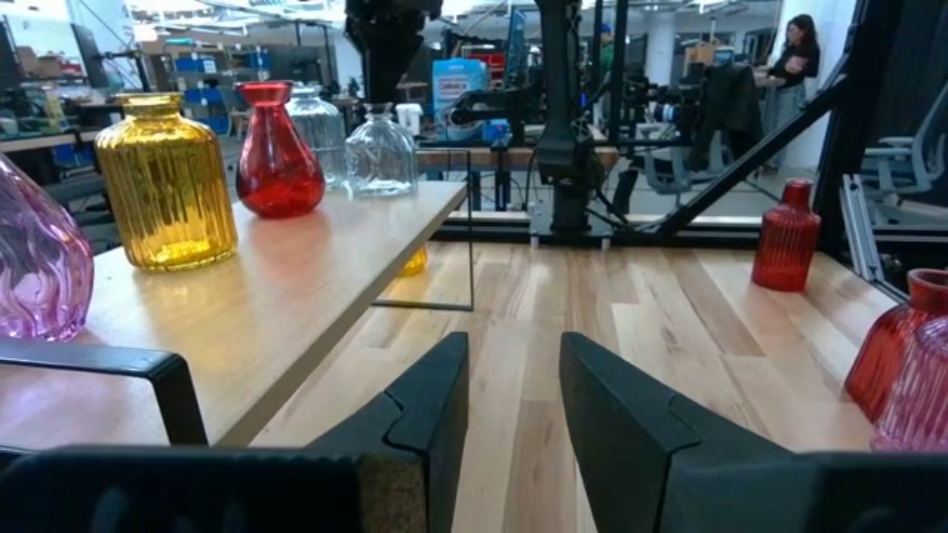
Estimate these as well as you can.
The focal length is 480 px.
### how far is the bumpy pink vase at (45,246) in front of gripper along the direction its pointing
81 millimeters

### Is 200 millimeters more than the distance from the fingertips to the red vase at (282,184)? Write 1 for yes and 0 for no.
0

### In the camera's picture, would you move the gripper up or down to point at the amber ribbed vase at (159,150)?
Up

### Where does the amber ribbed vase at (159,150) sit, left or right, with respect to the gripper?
Left

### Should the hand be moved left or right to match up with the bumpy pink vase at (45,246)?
Left

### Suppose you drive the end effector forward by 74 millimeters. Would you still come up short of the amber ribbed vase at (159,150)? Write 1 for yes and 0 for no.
1

